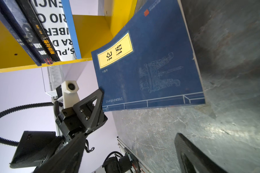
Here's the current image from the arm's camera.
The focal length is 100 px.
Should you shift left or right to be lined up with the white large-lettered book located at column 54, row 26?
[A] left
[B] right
A
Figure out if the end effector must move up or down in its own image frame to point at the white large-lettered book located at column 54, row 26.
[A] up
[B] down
A
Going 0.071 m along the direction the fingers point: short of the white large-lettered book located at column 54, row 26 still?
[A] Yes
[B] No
A
